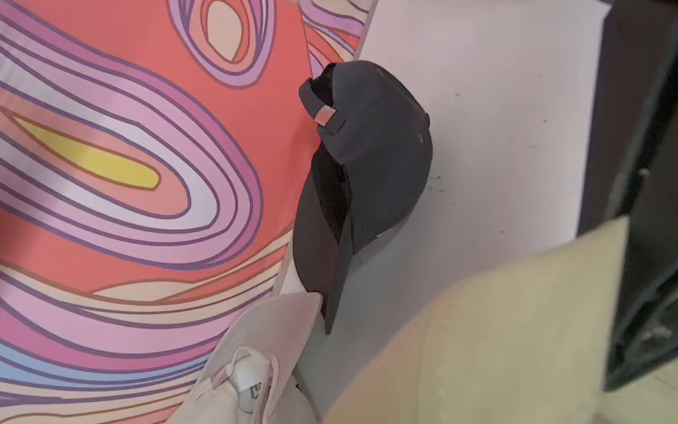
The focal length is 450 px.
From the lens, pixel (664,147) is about 82 millimetres away.
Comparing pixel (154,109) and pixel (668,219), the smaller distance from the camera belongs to pixel (668,219).
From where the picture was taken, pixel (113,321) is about 469 millimetres away.
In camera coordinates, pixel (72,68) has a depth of 439 millimetres.
